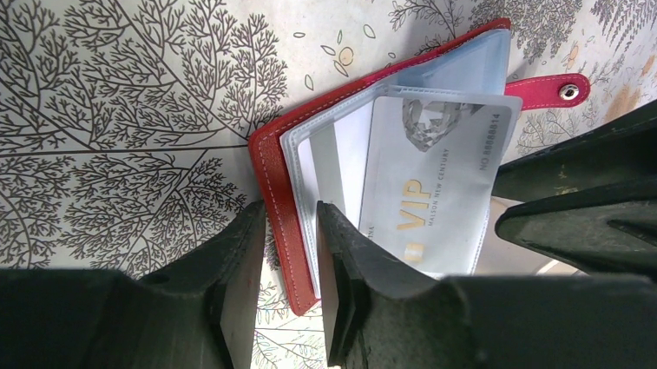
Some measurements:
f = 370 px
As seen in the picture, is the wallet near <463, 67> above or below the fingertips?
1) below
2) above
2) above
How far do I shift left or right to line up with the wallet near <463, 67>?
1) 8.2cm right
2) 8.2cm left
1) 8.2cm right
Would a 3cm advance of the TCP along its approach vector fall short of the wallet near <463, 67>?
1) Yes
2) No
1) Yes
